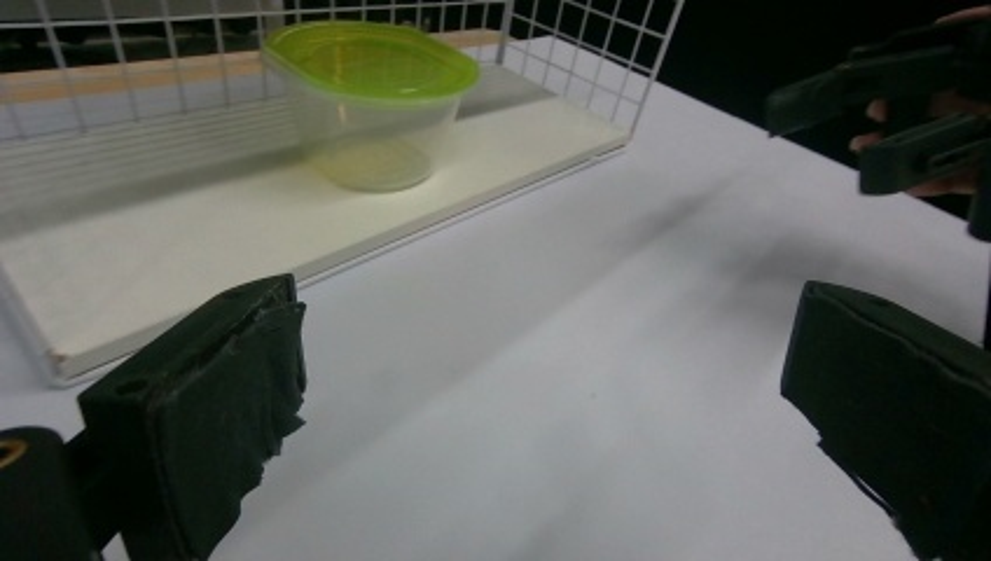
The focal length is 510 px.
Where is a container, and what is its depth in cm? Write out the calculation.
Pixel: (372, 99)
Edges: (266, 51), (437, 137)
Span in the image = sqrt((437 - 266)**2 + (137 - 51)**2) = 191 px
Real span ~ 9.1 cm
Distance = focal length * real span / span in the image = 510 * 9.1 / 191 = 24.3 cm
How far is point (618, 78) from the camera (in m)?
0.568
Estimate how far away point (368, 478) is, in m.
0.174
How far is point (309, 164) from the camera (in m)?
0.284
